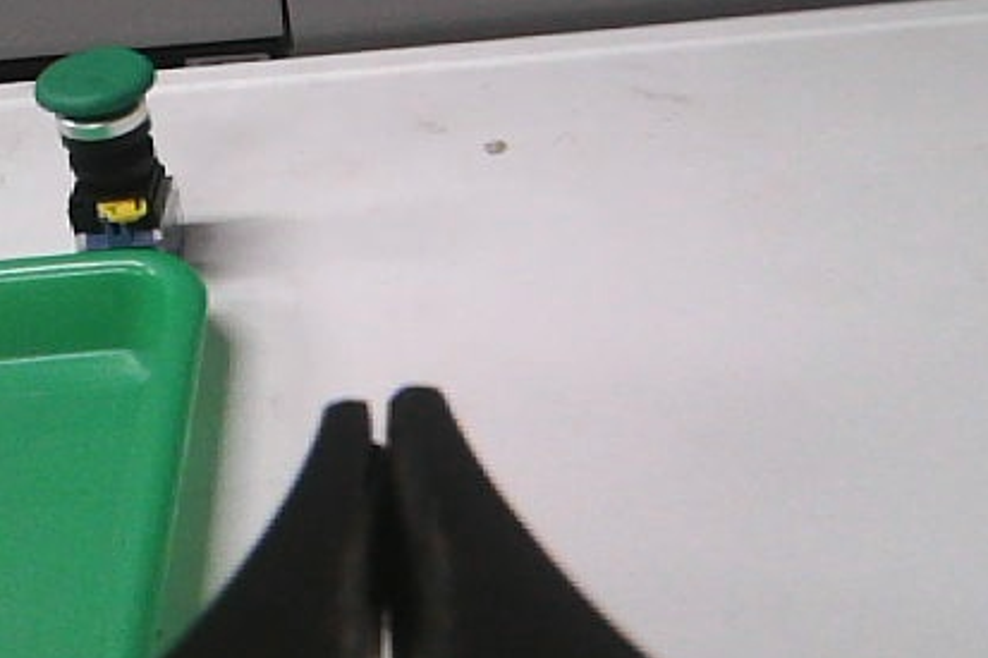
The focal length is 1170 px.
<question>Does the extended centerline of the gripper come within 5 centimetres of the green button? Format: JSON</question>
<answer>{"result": false}</answer>
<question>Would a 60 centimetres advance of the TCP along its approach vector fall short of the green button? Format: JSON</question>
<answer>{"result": false}</answer>
